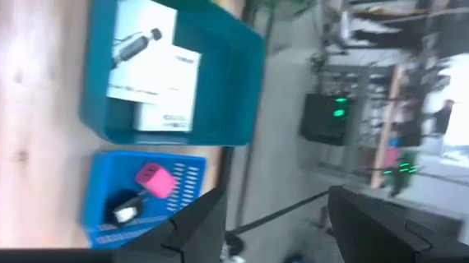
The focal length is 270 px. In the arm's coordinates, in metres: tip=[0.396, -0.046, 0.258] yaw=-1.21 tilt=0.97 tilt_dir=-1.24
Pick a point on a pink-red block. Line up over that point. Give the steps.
Pink-red block: pixel (155, 180)
Going straight down, the gripper lands at: (29, 107)
Gap right in the image ≈ 0.101 m
Gap up in the image ≈ -0.113 m
Image right, in the arm's axes = (cos(yaw), sin(yaw)) = (cos(-1.21), sin(-1.21)) = (0.353, -0.936)
Image up, in the arm's axes = (-sin(yaw), cos(yaw)) = (0.936, 0.353)
Move = gap right × image right + gap up × image up = 0.101 × (0.353, -0.936) + (-0.113) × (0.936, 0.353) = (-0.070, -0.134) m
New position = tip + move = (0.396, -0.046) + (-0.070, -0.134) = (0.326, -0.180) m
Distance to move = √((-0.070)² + (-0.134)²) = 0.151 m
Lined up to begin with (within 0.02 m)? 0.151 ≥ 0.02, so no
